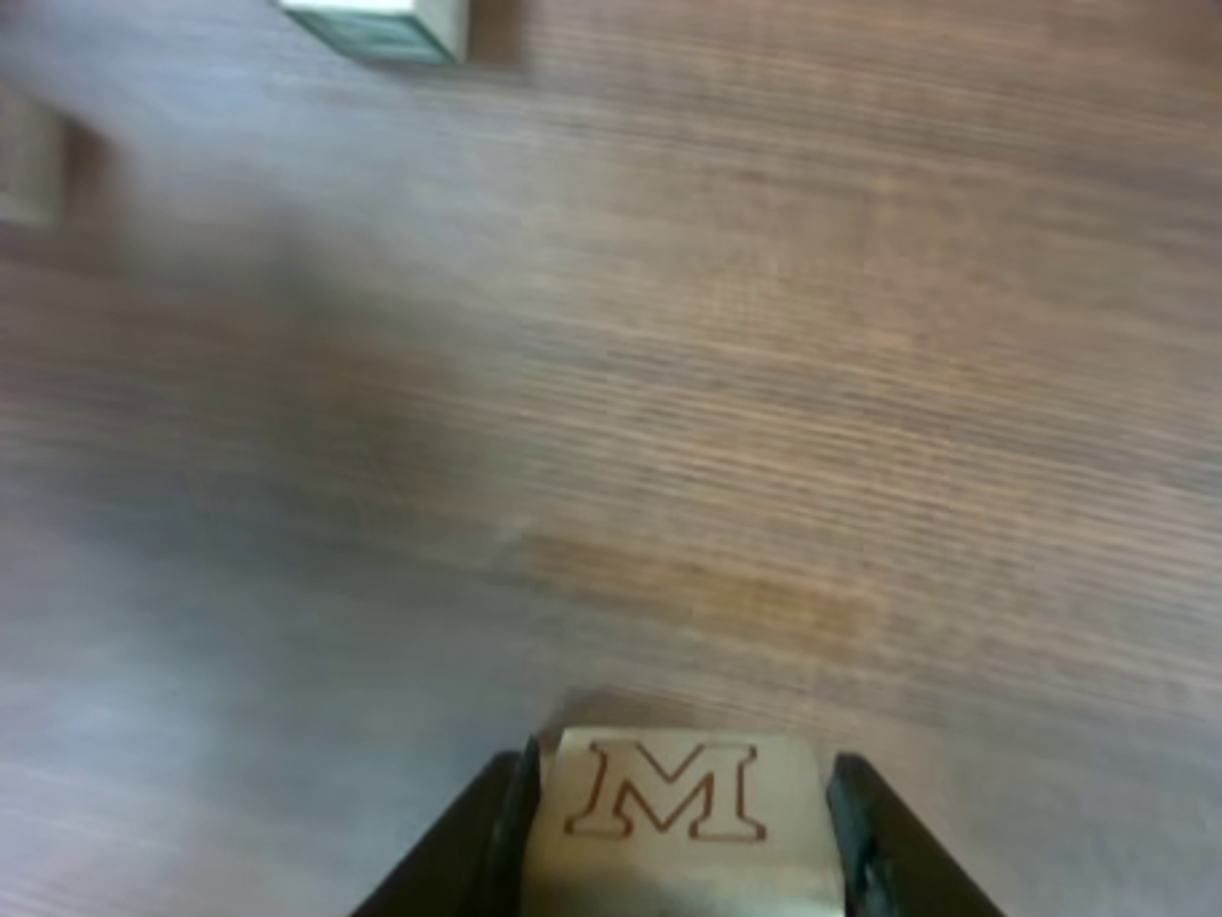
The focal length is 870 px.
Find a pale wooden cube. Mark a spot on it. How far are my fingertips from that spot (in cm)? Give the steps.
Where the fingertips would meet: pixel (682, 797), depth ≈ 9.5 cm
Pale wooden cube: pixel (683, 859), depth ≈ 8.0 cm
Forward = object depth - fingertip depth = 8.0 - 9.5 = -1.5 cm
Right of the fingertips ≈ 0.0 cm
Down from the fingertips ≈ 0.0 cm
Straight-line distance = sqrt(forward^2 + right^2 + down^2) = sqrt((-1.5)^2 + 0.0^2 + 0.0^2) = 1.5 cm
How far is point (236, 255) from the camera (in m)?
0.210
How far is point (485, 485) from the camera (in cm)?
21.1
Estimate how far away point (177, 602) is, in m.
0.223
